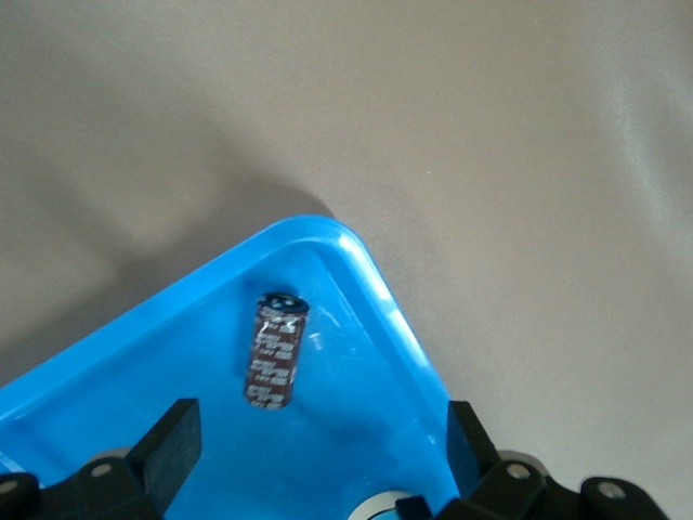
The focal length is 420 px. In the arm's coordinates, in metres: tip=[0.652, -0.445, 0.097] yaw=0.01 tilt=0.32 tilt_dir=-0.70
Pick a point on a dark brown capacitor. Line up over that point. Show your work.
Dark brown capacitor: at (274, 352)
Going straight down, the gripper lands at: (299, 343)
Offset right in the picture ≈ -0.013 m
Offset up in the picture ≈ -0.004 m
Picture right, in the arm's axes = (cos(yaw), sin(yaw)) = (cos(0.01), sin(0.01)) = (1.000, 0.010)
Picture up, in the arm's axes = (-sin(yaw), cos(yaw)) = (-0.010, 1.000)
Move = offset right * picture right + offset up * picture up = -0.013 * (1.000, 0.010) + (-0.004) * (-0.010, 1.000) = (-0.013, -0.004) m
Goal = tip + move = (0.652, -0.445) + (-0.013, -0.004) = (0.639, -0.449) m
Length of the move = sqrt((-0.013)^2 + (-0.004)^2) = 0.014 m
Lined up before the move (within 0.02 m)? 0.014 < 0.02, so yes
